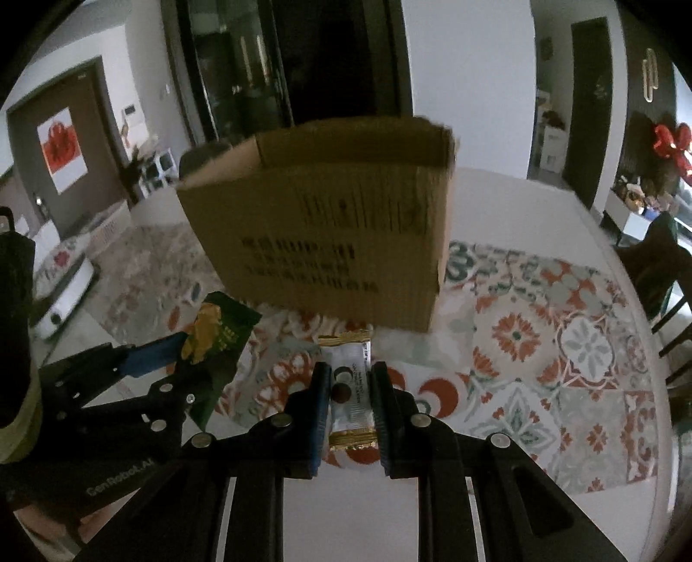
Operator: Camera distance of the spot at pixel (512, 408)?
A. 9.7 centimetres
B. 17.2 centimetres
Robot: B
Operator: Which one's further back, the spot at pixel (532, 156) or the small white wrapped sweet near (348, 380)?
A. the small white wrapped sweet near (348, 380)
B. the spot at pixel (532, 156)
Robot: B
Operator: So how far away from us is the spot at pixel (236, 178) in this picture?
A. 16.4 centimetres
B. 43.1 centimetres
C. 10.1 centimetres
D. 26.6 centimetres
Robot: A
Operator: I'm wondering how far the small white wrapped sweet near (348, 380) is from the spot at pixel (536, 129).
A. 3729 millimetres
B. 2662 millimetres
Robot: A
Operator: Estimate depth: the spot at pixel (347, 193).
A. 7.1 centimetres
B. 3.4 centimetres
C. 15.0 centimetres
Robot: C
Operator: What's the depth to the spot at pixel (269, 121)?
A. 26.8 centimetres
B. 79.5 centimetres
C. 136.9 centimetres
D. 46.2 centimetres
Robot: C
